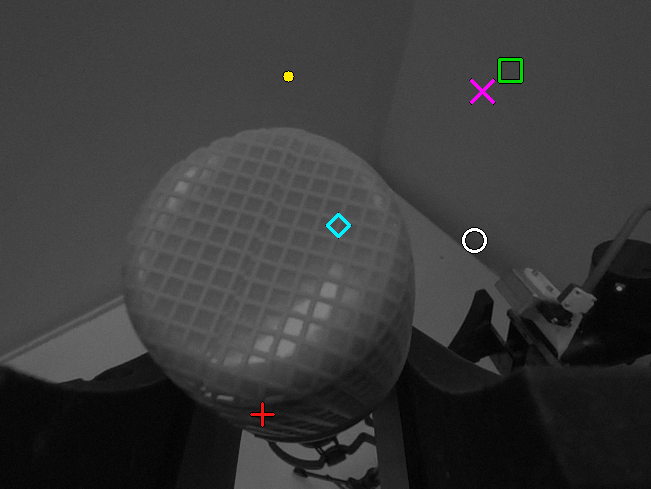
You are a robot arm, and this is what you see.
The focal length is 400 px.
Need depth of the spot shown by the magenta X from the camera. 73.9 cm
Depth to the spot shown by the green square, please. 68.4 cm
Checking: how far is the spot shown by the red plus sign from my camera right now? 6.3 cm
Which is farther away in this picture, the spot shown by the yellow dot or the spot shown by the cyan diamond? the spot shown by the yellow dot
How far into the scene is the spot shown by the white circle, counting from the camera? 91.9 cm
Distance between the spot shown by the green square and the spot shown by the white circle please 37.3 cm
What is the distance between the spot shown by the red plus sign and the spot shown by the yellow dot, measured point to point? 69.0 cm
